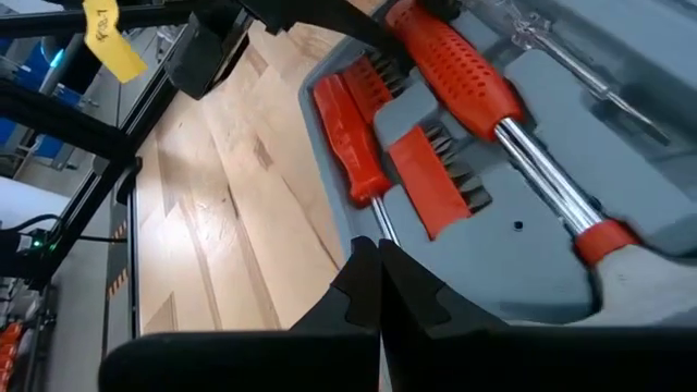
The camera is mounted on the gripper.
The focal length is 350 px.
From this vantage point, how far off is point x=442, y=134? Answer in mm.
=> About 169 mm from the camera.
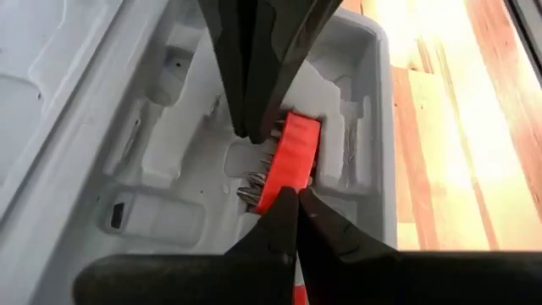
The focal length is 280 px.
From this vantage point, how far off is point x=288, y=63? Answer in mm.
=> About 92 mm from the camera.
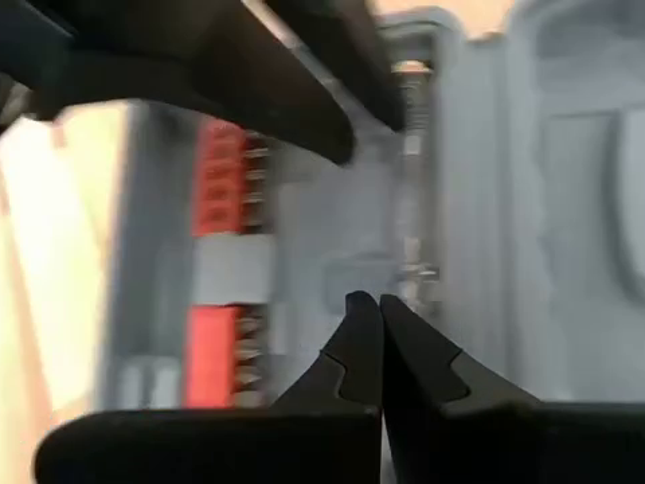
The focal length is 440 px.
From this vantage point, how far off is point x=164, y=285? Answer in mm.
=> About 162 mm from the camera.
